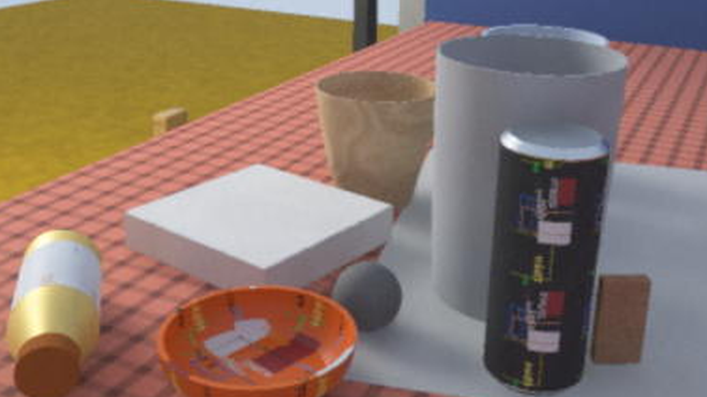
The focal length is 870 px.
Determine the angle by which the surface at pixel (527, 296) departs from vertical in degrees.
0 degrees

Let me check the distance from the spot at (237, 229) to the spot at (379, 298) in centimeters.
12.9 cm

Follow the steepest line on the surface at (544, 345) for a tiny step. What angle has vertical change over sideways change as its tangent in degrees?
90 degrees

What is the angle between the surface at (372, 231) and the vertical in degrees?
0 degrees

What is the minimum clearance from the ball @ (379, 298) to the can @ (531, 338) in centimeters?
5.2 cm

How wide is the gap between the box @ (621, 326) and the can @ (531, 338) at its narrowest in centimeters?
0.9 cm

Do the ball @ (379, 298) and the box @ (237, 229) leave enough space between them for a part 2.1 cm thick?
yes

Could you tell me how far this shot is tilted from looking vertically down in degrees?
68 degrees

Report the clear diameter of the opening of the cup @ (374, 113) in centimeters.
9.4 cm

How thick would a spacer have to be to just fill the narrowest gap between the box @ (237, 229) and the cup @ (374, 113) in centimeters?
1.8 cm

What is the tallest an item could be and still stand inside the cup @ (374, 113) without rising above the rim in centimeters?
9.1 cm

